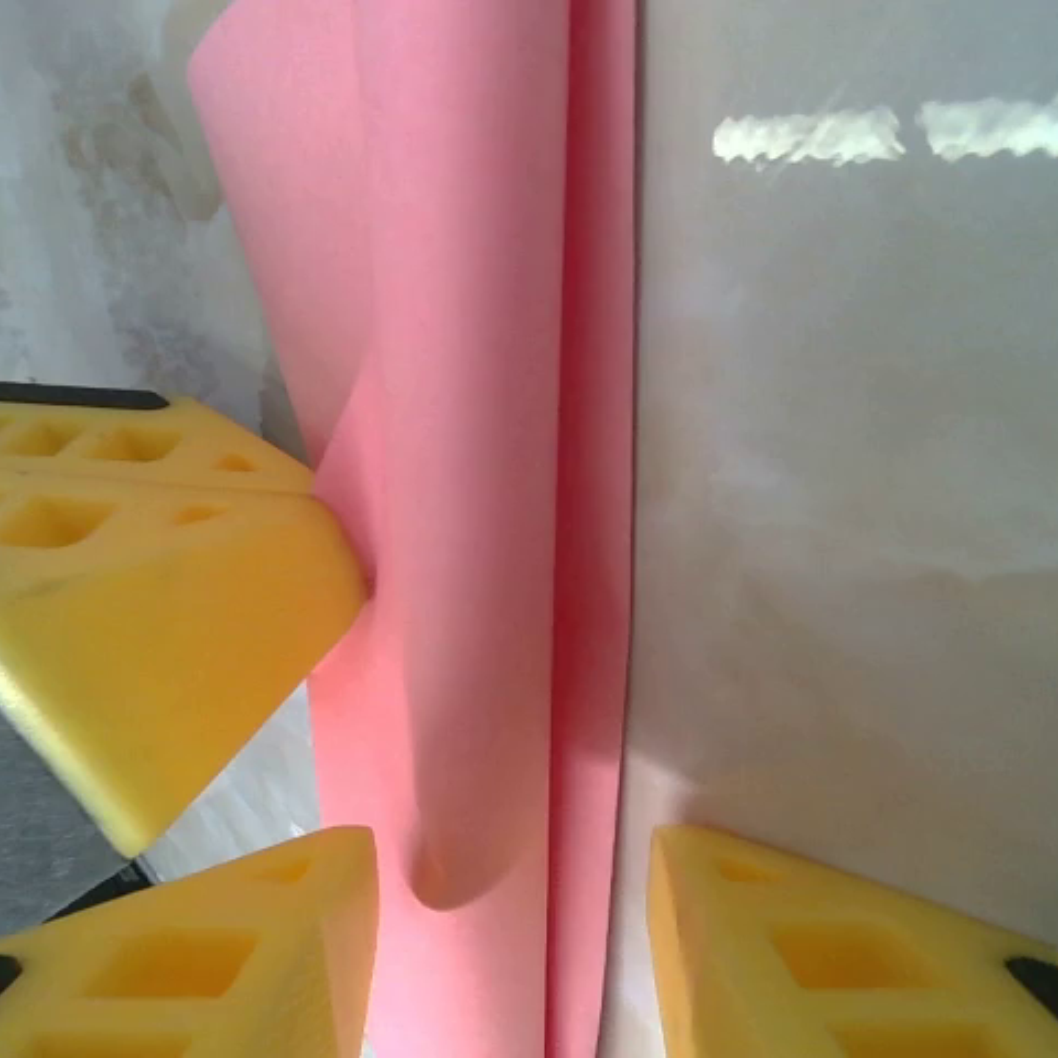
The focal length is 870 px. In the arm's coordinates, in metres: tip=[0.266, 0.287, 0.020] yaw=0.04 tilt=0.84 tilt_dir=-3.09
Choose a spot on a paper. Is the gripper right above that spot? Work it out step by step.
Paper: at (404, 148)
Going straight down, the gripper lands at: (530, 855)
Offset right in the picture ≈ -0.009 m
Offset up in the picture ≈ 0.070 m
Picture right, in the arm's axes = (cos(yaw), sin(yaw)) = (cos(0.04), sin(0.04)) = (0.999, 0.040)
Picture up, in the arm's axes = (-sin(yaw), cos(yaw)) = (-0.040, 0.999)
Move = offset right × picture right + offset up × picture up = -0.009 × (0.999, 0.040) + 0.070 × (-0.040, 0.999) = (-0.012, 0.070) m
Goal = tip + move = (0.266, 0.287) + (-0.012, 0.070) = (0.254, 0.357) m
Length of the move = √((-0.012)² + 0.070²) = 0.071 m
Lined up (within 0.02 m)? 0.071 ≥ 0.02, so no
